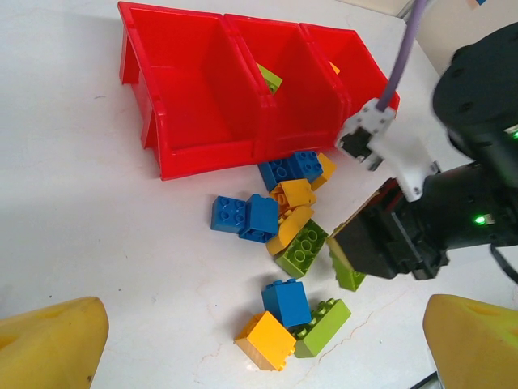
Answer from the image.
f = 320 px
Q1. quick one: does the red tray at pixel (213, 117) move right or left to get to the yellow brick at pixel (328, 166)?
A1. right

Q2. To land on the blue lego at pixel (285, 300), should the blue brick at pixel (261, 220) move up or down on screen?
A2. down

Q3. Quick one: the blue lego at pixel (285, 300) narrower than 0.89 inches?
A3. No.

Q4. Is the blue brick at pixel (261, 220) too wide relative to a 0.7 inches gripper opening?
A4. Yes.

